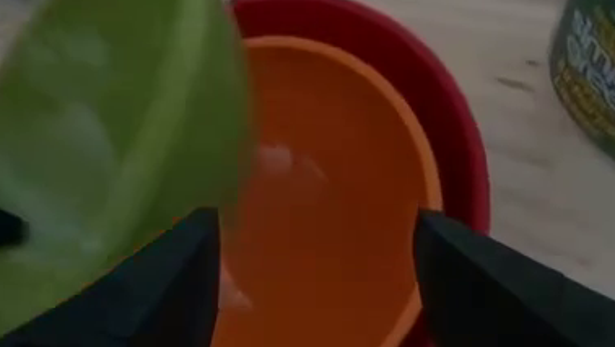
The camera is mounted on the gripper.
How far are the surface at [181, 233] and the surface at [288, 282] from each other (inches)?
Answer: approx. 10.0 inches
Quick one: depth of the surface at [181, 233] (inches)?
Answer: approx. 3.5 inches
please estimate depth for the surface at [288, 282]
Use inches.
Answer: approx. 13.3 inches
